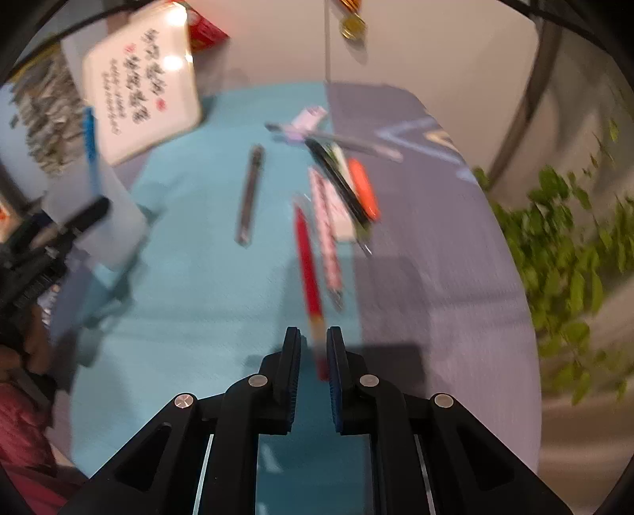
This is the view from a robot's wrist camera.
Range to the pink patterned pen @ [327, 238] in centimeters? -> 17.4 centimeters
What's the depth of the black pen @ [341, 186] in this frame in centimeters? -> 18.6 centimeters
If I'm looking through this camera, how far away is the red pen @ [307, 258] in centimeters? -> 17.0 centimeters
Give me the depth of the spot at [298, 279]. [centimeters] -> 16.6 centimeters
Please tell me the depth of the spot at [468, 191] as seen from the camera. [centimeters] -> 20.6 centimeters
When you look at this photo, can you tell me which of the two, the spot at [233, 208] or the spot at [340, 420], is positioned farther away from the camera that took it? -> the spot at [233, 208]
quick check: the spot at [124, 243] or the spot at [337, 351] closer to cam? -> the spot at [337, 351]
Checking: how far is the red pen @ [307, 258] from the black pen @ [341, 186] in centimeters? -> 6.5 centimeters
